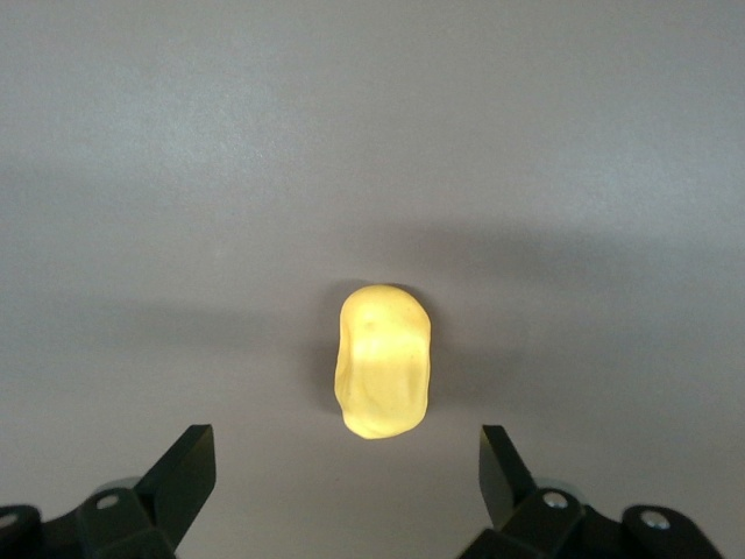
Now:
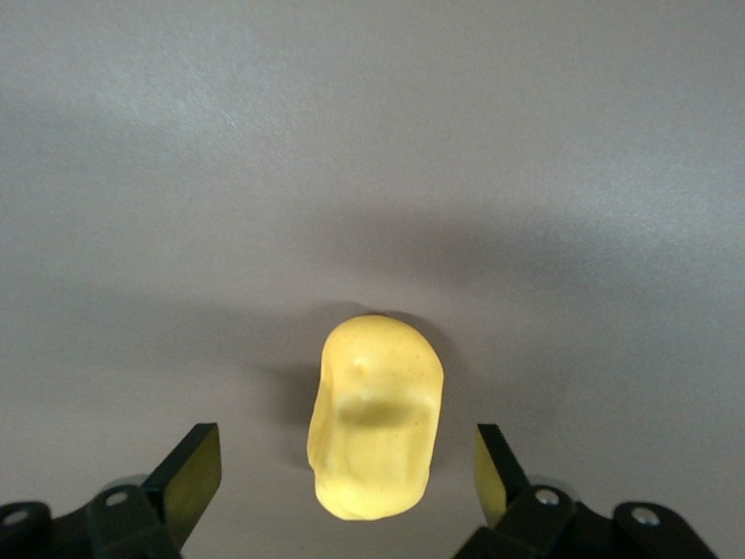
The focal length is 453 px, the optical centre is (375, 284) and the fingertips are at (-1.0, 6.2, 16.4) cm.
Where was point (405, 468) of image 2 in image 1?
[408, 392]
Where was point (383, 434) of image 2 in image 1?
[389, 367]
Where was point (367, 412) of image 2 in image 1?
[376, 353]
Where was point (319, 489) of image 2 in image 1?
[346, 415]
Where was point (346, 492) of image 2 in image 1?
[367, 413]
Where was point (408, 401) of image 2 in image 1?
[404, 341]
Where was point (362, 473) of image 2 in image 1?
[377, 397]
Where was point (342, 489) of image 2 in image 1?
[364, 412]
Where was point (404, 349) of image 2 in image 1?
[399, 305]
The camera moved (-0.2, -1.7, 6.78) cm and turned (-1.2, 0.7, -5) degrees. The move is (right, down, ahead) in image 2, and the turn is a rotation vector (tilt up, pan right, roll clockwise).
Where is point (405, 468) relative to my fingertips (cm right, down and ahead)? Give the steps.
Match in image 1: (408, 392)
Lens distortion: small
Without the rotation = (408, 392) rotated by (1.2, -0.7, 5) degrees = (393, 384)
Parallax in y = 384 - 468 = -84 px
Pixels from centre = 384 - 284 = 100 px
Depth = (focal length * move down - pixels from centre * move ahead) / parallax = (453 * (-1.7) - 100 * 6.78) / (-84) = (-770.1 - 678) / (-84) = -1448.1 / (-84) = 17.2 cm
Right of the camera = (x - centre x) * depth / focal length = (405 - 375) * 17.2 / 453 = 1.1 cm
Down from the camera = (y - centre y) * depth / focal length = (468 - 284) * 17.2 / 453 = 7.0 cm
From the fingertips = (right, down, depth) - fingertips = (1.1, 7.0, 17.2) - (-1.0, 6.2, 16.4) = (2.1, 0.8, 0.8) cm
Would the fingertips close on that exact spot? maybe
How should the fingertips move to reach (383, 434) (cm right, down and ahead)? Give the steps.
Match in image 1: (389, 367)
Lens distortion: small
Without the rotation = (389, 367) rotated by (1.2, -0.7, 5) degrees = (377, 358)
Parallax in y = 358 - 434 = -76 px
Pixels from centre = 358 - 284 = 74 px
Depth = (focal length * move down - pixels from centre * move ahead) / parallax = (453 * (-1.7) - 74 * 6.78) / (-76) = (-770.1 - 501.72) / (-76) = -1271.82 / (-76) = 16.7 cm
Right of the camera = (x - centre x) * depth / focal length = (383 - 375) * 16.7 / 453 = 0.3 cm
Down from the camera = (y - centre y) * depth / focal length = (434 - 284) * 16.7 / 453 = 5.5 cm
From the fingertips = (right, down, depth) - fingertips = (0.3, 5.5, 16.7) - (-1.0, 6.2, 16.4) = (1.3, -0.7, 0.3) cm
Would the fingertips close on that exact spot? yes
